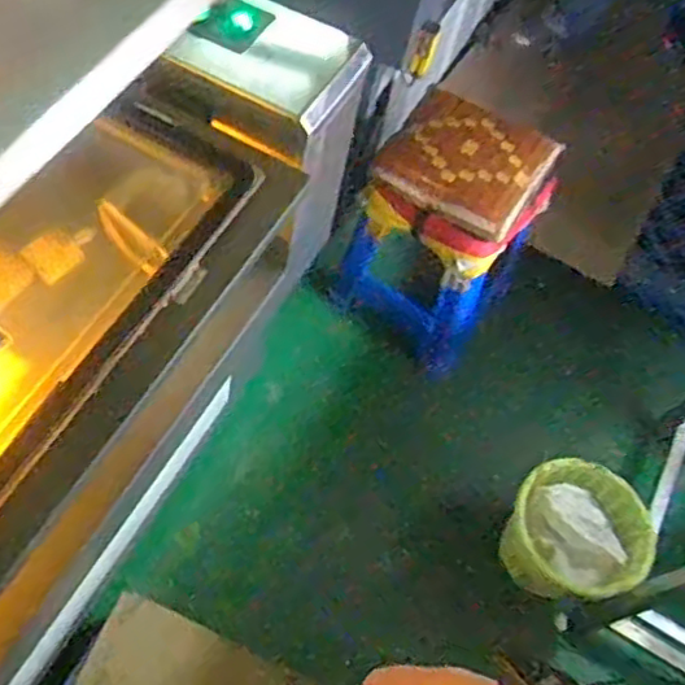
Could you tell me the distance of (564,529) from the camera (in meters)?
1.612

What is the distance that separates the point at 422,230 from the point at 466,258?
11.1 centimetres

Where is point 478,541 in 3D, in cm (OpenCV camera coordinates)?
(30.6, 45.9, 187.1)

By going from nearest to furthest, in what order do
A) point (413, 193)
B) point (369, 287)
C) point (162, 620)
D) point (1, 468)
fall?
1. point (1, 468)
2. point (162, 620)
3. point (413, 193)
4. point (369, 287)

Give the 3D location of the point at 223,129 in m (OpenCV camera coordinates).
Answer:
(-0.148, -0.265, 0.934)

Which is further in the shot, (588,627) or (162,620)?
(588,627)

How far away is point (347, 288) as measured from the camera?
187.8cm

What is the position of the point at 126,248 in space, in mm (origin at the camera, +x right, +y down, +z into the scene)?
(-299, -130, 1035)

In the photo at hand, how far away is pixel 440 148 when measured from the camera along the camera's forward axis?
157.0 centimetres

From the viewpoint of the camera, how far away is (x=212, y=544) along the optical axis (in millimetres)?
1622

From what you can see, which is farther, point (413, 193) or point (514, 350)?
point (514, 350)

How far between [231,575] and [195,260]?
3.341 ft

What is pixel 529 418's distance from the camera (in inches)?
77.72

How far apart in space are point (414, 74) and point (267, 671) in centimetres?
121.2

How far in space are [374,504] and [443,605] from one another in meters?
0.276

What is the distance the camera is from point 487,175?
1.579 m

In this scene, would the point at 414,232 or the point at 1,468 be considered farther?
the point at 414,232

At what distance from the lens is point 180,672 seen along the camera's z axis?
143.3 centimetres

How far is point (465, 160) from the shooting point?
157.4 centimetres

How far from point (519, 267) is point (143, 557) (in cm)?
102.5

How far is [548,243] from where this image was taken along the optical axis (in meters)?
1.892

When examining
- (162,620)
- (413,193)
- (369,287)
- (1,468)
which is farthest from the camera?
(369,287)

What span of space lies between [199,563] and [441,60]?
4.949 feet
